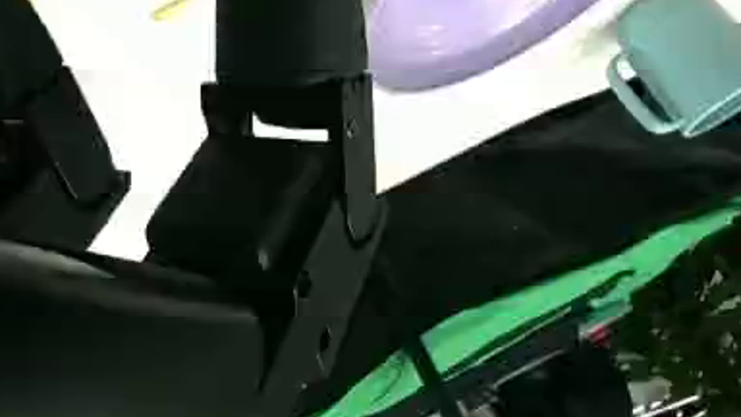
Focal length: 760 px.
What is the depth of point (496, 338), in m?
1.141
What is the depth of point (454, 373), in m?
1.302
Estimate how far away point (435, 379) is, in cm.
92.1
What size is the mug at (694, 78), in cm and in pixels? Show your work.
True span ≈ 11.3 cm
Endpoints: (626, 10), (733, 116)
Span in the image = √((733 - 626)² + (116 - 10)²) = 151 px
